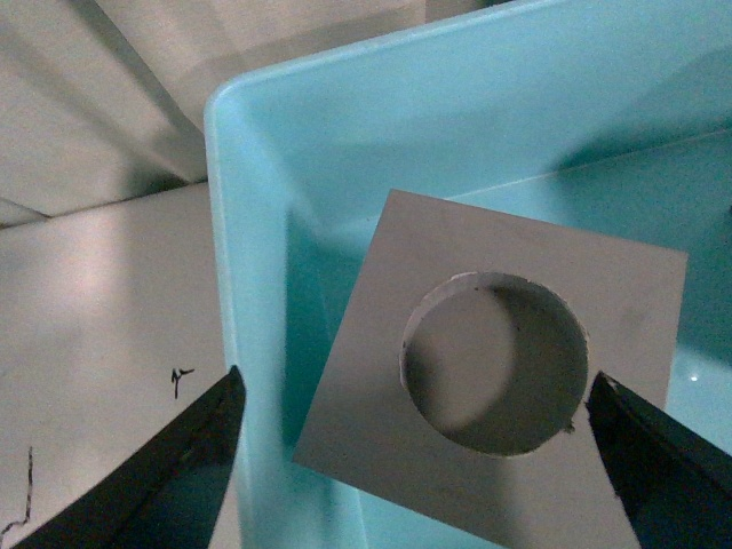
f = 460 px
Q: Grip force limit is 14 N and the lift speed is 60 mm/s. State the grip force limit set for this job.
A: 14 N
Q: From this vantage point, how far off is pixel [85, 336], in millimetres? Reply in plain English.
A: The depth is 245 millimeters.
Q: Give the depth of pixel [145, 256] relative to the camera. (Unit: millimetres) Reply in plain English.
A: About 258 millimeters.
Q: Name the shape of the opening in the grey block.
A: round
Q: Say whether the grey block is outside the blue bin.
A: No, the grey block is inside the blue bin.
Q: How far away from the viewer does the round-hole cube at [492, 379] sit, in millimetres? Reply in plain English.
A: Roughly 128 millimeters.
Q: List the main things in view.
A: grey block, blue bin, gripper fingers, pale surface, pale fabric
